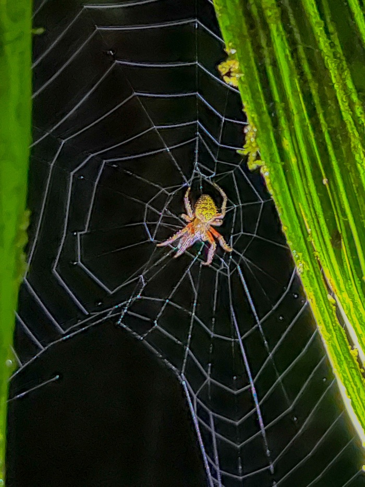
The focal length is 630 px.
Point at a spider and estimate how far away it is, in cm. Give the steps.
Location: (201, 225)
Endpoints: (174, 258), (218, 187)
Span in pixels = sqrt((218 - 174)^2 + (258 - 187)^2) = 84 px
Real span ≈ 1.9 cm
Distance = focal length * real span / span in pixels = 630 * 1.9 / 84 = 14.2 cm
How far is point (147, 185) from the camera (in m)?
0.132
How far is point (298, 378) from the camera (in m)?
0.141
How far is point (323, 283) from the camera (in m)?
0.139
